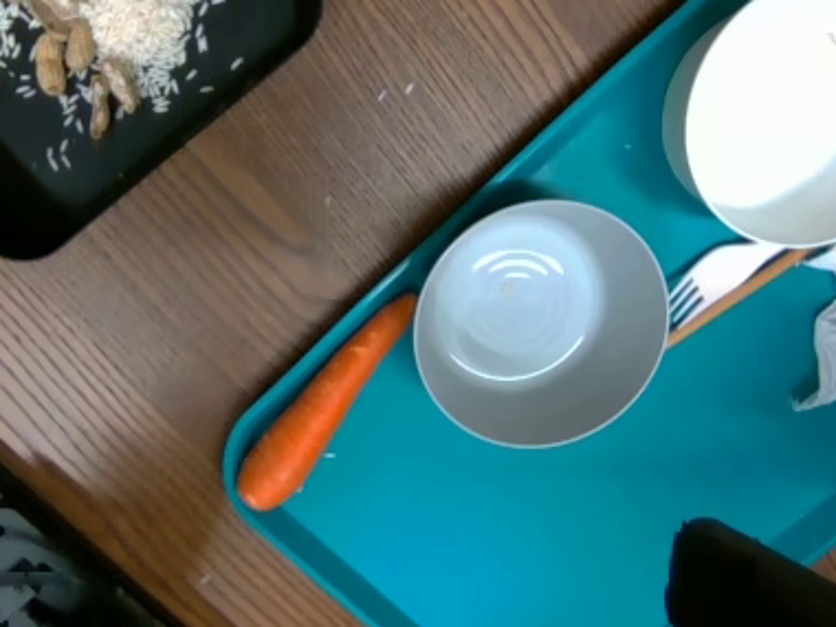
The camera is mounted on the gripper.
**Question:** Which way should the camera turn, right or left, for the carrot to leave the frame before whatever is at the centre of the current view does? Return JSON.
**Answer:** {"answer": "right"}

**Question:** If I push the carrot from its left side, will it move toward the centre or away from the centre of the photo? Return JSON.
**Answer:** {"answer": "toward the centre"}

